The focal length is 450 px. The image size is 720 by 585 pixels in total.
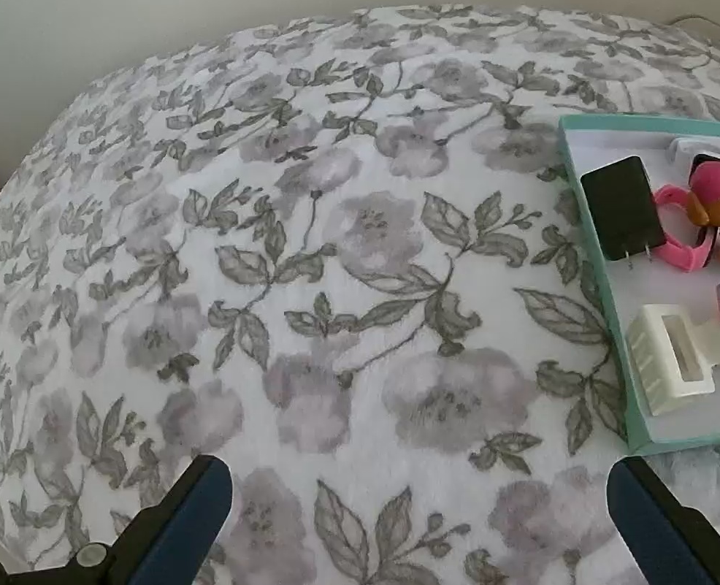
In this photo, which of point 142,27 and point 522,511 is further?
point 142,27

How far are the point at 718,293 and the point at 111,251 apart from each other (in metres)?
0.45

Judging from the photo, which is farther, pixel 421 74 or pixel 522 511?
pixel 421 74

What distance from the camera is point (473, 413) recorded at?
216 millimetres

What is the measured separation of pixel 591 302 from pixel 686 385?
80mm

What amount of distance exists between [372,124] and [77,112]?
602 millimetres

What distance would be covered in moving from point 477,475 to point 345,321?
0.12 meters

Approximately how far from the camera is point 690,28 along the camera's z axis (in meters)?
0.39

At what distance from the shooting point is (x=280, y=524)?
20.8 centimetres

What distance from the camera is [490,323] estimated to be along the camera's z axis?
240mm

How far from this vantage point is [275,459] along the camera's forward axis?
228mm

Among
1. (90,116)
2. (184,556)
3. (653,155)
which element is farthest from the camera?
(90,116)

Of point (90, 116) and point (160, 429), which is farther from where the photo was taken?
point (90, 116)

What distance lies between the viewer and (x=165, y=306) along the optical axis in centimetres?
30.8

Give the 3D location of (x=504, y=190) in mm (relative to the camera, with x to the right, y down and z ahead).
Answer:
(96, -71, 290)

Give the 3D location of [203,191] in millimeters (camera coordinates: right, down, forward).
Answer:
(-137, -89, 369)

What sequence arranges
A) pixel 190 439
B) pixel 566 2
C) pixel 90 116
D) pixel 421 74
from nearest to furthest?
pixel 190 439 → pixel 421 74 → pixel 566 2 → pixel 90 116

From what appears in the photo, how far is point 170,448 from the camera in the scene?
0.811 feet

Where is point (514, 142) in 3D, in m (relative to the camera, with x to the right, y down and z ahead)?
(0.113, -0.116, 0.313)

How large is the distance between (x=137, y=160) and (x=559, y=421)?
1.560 ft

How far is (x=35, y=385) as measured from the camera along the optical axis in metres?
0.31

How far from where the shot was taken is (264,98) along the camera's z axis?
1.426 ft

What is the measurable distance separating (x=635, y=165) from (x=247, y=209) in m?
0.27
